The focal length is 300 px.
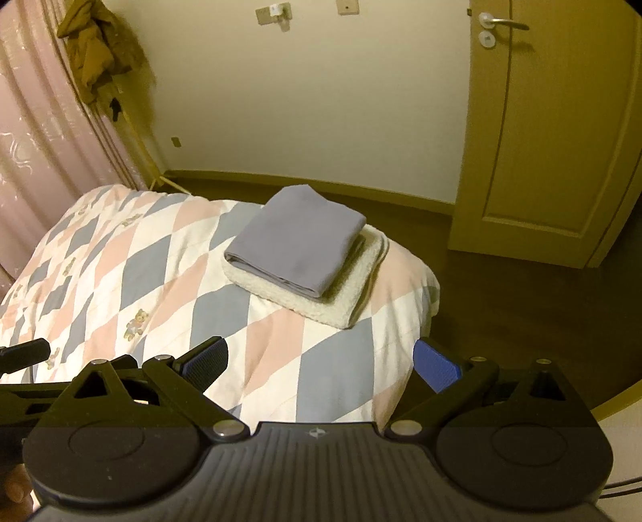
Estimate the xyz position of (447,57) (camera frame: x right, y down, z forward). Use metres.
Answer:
(0.498, -0.847, 0.867)

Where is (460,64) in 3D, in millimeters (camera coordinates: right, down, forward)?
(547, -822, 864)

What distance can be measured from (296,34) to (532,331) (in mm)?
1623

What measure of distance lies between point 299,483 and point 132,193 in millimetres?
1227

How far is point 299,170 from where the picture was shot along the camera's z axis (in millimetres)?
1691

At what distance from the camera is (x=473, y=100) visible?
29.92 inches

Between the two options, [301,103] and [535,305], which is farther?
[301,103]

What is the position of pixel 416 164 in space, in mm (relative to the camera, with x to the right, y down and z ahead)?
(471, -536, 1350)

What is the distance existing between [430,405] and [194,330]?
1.893 ft

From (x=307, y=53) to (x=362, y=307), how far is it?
1.198 meters

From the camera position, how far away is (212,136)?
67.45 inches

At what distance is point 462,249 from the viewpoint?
128.4 cm

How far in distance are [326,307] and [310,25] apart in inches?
47.74

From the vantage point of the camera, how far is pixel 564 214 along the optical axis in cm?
91.6

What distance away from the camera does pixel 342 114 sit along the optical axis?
1.290 metres

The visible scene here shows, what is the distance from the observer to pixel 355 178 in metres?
1.586

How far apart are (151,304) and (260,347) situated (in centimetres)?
31.1

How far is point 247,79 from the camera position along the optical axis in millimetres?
1288

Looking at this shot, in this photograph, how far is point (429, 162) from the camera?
1.307m

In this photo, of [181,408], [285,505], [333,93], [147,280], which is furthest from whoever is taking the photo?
[333,93]

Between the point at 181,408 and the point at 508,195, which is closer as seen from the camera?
the point at 181,408

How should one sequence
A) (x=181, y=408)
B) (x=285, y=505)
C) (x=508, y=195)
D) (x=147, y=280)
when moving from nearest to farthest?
(x=285, y=505) < (x=181, y=408) < (x=147, y=280) < (x=508, y=195)

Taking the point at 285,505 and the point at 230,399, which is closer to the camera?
the point at 285,505
